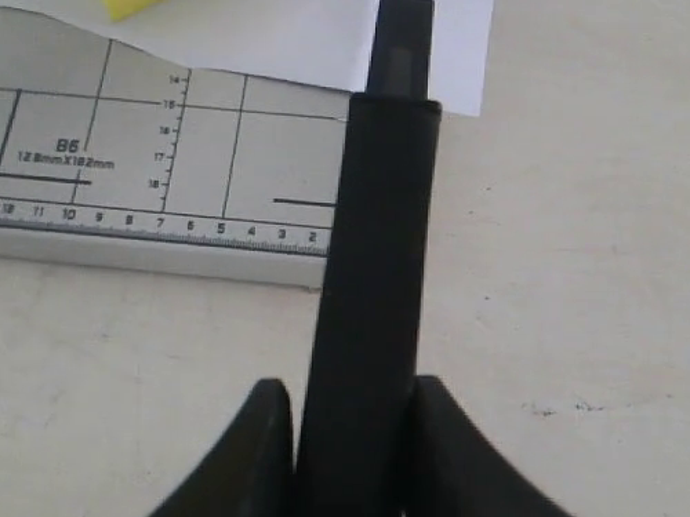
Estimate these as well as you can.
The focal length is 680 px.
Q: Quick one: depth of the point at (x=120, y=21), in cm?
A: 23.6 cm
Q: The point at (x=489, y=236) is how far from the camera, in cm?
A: 24.9 cm
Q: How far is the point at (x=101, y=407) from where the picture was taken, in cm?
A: 23.5 cm
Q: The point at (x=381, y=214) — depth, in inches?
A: 4.9 in
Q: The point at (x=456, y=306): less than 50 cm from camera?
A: yes
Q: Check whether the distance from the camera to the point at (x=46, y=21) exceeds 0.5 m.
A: no
